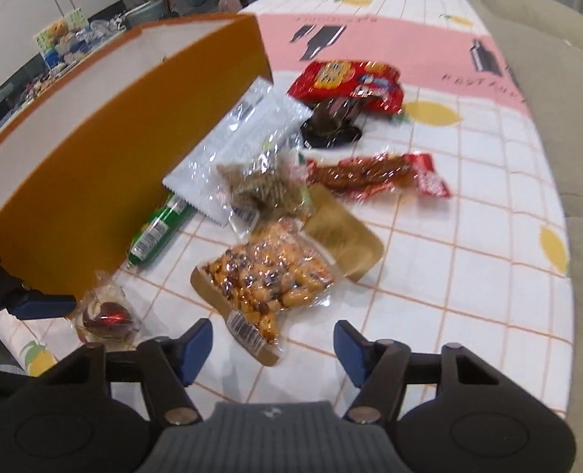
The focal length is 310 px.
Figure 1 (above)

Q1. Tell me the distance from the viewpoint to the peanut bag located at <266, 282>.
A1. Roughly 17.9 cm

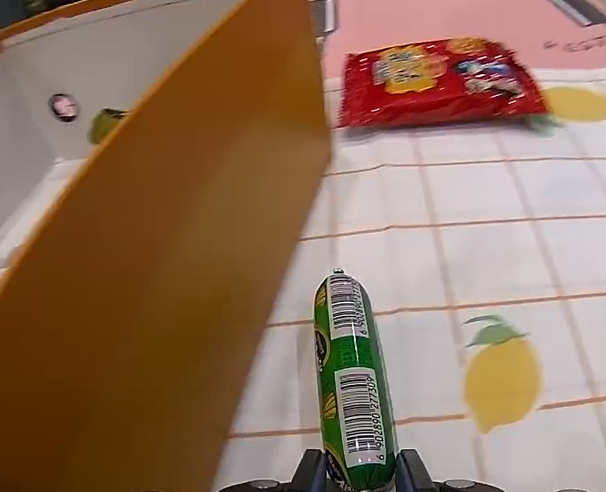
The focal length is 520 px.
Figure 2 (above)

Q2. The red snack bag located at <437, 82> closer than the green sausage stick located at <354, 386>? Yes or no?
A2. No

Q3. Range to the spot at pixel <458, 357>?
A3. Roughly 18.4 cm

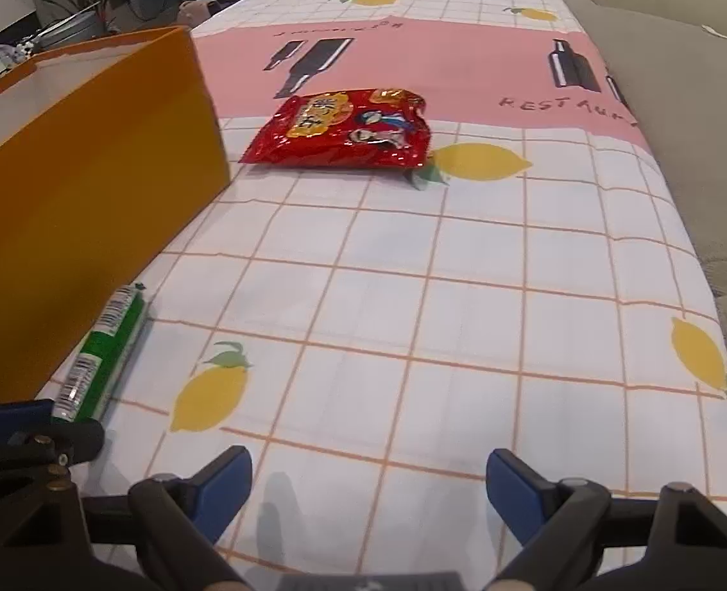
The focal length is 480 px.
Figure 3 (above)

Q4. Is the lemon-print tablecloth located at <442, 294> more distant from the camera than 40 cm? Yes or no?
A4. No

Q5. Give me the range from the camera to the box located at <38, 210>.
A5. Roughly 18.5 cm

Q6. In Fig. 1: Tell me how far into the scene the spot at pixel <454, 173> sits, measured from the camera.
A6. Roughly 23.4 cm

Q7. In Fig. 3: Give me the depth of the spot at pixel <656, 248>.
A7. Roughly 23.3 cm

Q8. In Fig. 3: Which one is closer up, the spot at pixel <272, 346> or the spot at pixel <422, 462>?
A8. The spot at pixel <422, 462>

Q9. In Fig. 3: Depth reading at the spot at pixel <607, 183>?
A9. Roughly 27.4 cm

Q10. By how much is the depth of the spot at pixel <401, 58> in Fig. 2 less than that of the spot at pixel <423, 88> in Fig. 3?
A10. 6.6 cm

